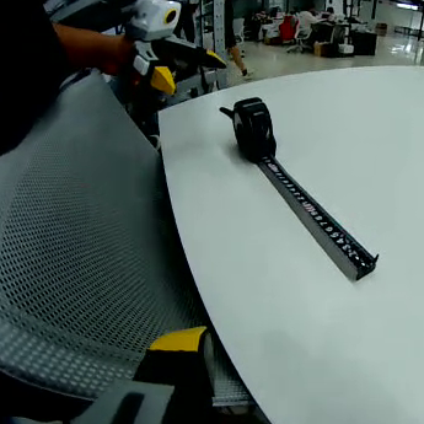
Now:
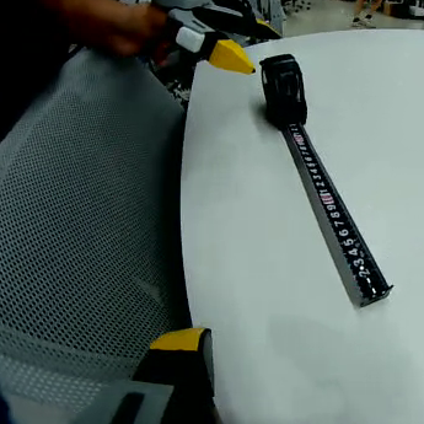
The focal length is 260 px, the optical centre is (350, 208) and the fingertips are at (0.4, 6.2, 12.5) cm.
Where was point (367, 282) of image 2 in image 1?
[357, 259]
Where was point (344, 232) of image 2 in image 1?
[329, 229]
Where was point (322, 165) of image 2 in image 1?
[298, 184]
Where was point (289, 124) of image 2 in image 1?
[262, 157]
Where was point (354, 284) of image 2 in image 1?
[348, 263]
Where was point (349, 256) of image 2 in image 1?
[338, 244]
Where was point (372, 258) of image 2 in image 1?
[356, 242]
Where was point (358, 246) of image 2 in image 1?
[342, 236]
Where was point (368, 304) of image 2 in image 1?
[361, 277]
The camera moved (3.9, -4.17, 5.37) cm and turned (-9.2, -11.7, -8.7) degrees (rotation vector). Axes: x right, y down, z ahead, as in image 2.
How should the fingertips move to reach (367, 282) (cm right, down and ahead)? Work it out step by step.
Match in image 1: (357, 259)
Lens distortion: small
Corrected for the turn = (357, 259) rotated by (9.2, 11.7, 8.7) degrees = (406, 222)
Disparity in y = 222 - 282 = -60 px
Pixels from centre = 222 - 208 = 14 px
Depth = (focal length * move down - pixels from centre * move ahead) / disparity = (260 * (-4.17) - 14 * 5.37) / (-60) = (-1084.2 - 75.18) / (-60) = -1159.38 / (-60) = 19.3 cm
Right of the camera = (x - centre x) * depth / focal length = (367 - 350) * 19.3 / 260 = 1.3 cm
Down from the camera = (y - centre y) * depth / focal length = (282 - 208) * 19.3 / 260 = 5.5 cm
Offset = (right, down, depth) - fingertips = (1.3, 5.5, 19.3) - (0.4, 6.2, 12.5) = (0.9, -0.7, 6.8) cm
Between the fingers? no
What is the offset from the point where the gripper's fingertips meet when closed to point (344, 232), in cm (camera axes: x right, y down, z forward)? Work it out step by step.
Match in image 1: (329, 229)
Lens distortion: small
Corrected for the turn = (329, 229) rotated by (9.2, 11.7, 8.7) degrees = (382, 188)
Disparity in y = 188 - 232 = -44 px
Pixels from centre = 188 - 208 = -20 px
Depth = (focal length * move down - pixels from centre * move ahead) / disparity = (260 * (-4.17) - (-20) * 5.37) / (-44) = (-1084.2 - (-107.4)) / (-44) = -976.8 / (-44) = 22.2 cm
Right of the camera = (x - centre x) * depth / focal length = (344 - 350) * 22.2 / 260 = -0.5 cm
Down from the camera = (y - centre y) * depth / focal length = (232 - 208) * 22.2 / 260 = 2.0 cm
Offset = (right, down, depth) - fingertips = (-0.5, 2.0, 22.2) - (0.4, 6.2, 12.5) = (-0.9, -4.2, 9.7) cm
Between the fingers? no
